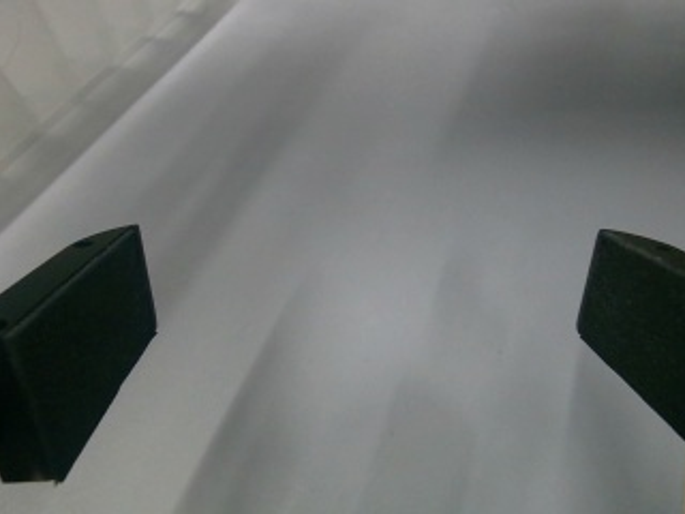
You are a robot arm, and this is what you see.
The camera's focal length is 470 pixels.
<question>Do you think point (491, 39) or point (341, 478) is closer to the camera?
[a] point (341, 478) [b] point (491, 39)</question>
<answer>a</answer>
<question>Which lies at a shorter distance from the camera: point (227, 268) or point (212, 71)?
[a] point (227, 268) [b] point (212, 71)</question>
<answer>a</answer>
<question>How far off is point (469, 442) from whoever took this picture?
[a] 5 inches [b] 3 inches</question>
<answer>a</answer>
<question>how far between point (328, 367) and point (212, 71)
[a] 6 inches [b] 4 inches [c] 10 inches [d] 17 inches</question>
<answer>a</answer>
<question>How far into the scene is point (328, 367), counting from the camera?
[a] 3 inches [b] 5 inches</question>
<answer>b</answer>
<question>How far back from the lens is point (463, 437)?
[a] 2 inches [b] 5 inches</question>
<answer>b</answer>
